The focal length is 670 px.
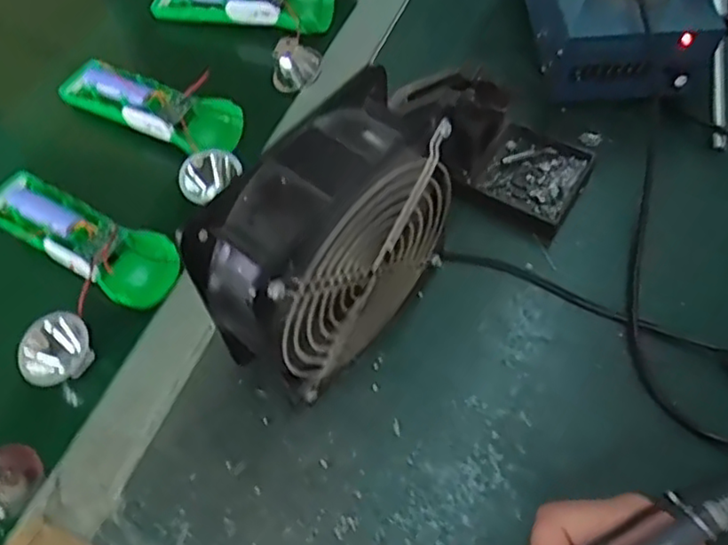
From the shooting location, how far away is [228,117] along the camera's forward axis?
484 millimetres

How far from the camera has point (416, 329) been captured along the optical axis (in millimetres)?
423

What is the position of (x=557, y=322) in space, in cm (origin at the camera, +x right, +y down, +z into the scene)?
(12.0, 3.1, 41.2)

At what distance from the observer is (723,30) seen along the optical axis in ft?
1.214

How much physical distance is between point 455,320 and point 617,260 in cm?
10.9

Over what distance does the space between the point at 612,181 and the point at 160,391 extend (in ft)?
1.033

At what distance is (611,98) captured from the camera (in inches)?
17.66

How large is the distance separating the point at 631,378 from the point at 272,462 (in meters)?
0.214

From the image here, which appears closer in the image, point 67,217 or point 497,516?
point 497,516

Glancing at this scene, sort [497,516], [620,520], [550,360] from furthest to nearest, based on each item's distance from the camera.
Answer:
[550,360], [497,516], [620,520]

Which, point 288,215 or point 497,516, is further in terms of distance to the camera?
point 497,516

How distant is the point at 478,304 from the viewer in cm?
42.8

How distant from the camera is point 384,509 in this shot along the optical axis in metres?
0.370

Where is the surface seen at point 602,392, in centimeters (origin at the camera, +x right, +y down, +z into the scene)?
(13.9, 7.0, 38.9)

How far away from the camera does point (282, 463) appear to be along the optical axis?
0.383 m

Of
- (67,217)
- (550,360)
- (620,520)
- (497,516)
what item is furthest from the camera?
(67,217)

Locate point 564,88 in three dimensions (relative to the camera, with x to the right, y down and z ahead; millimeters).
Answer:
(136, -125, 458)

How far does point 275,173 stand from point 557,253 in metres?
0.215

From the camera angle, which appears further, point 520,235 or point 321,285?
point 520,235

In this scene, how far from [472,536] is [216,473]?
0.147m

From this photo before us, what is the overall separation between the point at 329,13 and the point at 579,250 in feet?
0.875

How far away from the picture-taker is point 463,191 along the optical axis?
0.443 meters

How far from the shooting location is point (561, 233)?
17.20 inches
